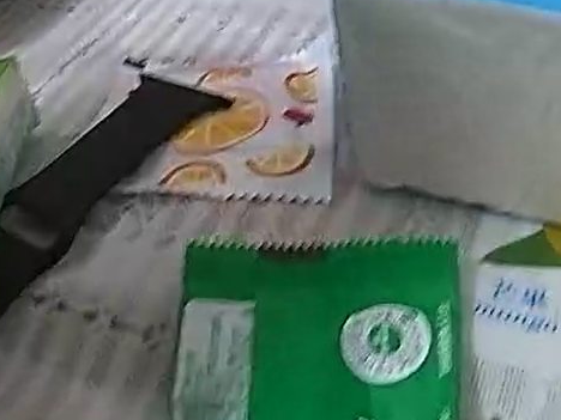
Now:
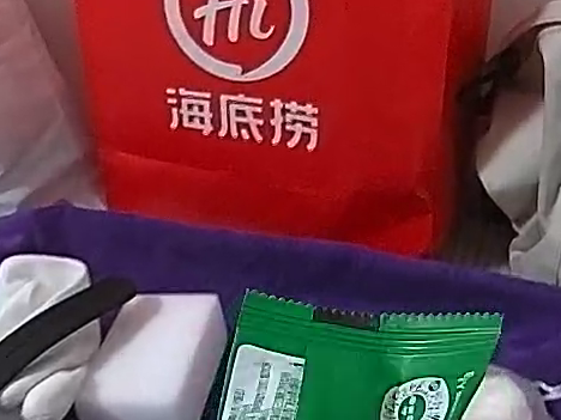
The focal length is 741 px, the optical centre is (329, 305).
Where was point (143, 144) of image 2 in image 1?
out of view
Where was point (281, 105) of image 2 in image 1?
out of view
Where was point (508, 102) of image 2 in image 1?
out of view
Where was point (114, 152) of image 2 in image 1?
out of view
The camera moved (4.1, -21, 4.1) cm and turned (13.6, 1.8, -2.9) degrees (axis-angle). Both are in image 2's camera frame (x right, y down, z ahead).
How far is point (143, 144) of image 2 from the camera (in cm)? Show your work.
Match in image 1: out of view, so can't triangulate
Depth: about 44.2 cm
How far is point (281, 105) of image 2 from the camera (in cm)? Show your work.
Match in image 1: out of view, so can't triangulate
Depth: about 39.0 cm
